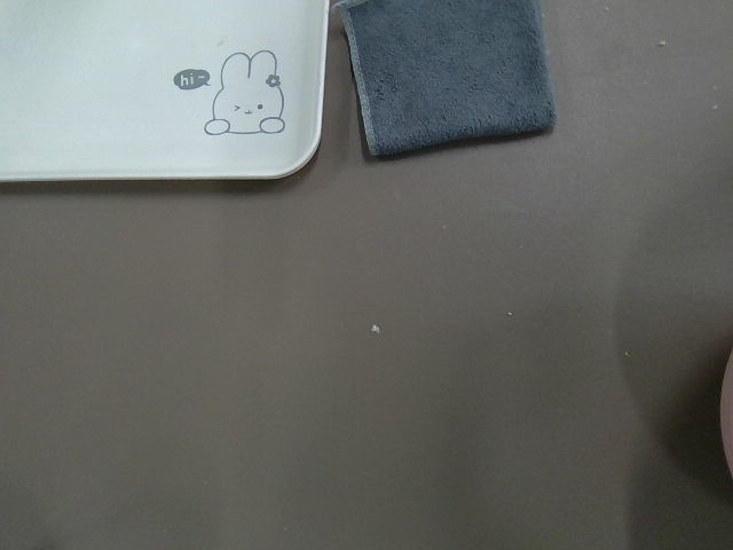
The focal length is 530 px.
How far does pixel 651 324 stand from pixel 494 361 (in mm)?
93

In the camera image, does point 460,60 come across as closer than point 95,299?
Yes

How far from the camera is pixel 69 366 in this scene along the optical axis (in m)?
0.37

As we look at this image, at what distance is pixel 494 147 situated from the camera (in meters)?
0.34

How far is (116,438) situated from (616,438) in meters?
0.32

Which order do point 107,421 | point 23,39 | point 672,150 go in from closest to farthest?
1. point 672,150
2. point 107,421
3. point 23,39

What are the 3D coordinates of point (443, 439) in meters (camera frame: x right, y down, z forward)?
(0.046, 0.101, 0.322)

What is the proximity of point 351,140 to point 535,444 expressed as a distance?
226mm

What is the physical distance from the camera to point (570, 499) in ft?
1.00

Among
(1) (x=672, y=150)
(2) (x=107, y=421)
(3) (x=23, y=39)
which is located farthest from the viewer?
(3) (x=23, y=39)

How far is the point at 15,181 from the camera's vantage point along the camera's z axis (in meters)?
0.40

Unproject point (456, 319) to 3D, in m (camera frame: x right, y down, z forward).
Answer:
(0.055, 0.029, 0.331)

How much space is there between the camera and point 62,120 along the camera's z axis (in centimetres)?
40.3

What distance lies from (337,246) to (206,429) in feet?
0.48

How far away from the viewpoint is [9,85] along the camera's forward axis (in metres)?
0.42

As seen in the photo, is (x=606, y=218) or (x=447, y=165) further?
(x=447, y=165)

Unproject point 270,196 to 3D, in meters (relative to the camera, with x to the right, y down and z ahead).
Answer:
(-0.067, -0.053, 0.365)

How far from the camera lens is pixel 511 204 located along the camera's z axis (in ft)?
1.10

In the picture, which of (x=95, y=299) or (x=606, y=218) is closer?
(x=606, y=218)

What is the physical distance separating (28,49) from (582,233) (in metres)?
0.44

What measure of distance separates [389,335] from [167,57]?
0.871 ft

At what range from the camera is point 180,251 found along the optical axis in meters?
0.37

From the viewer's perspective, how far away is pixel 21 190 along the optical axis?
402 millimetres
